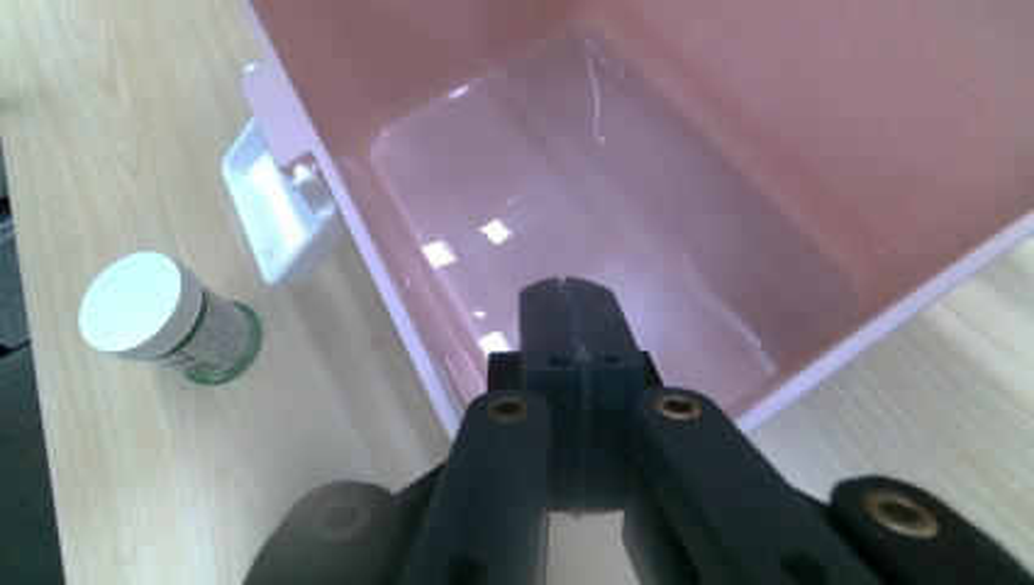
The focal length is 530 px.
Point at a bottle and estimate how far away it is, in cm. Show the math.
Location: (157, 320)
Endpoints: (158, 361), (188, 269)
Span in the image = sqrt((188 - 158)**2 + (361 - 269)**2) = 97 px
Real span ~ 3.6 cm
Distance from the camera = focal length * real span / span in the image = 530 * 3.6 / 97 = 19.7 cm
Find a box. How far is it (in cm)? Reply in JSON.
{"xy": [752, 162], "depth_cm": 23.6}
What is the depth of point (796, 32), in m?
0.197
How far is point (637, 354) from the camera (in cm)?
8.2
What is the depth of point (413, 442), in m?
0.214
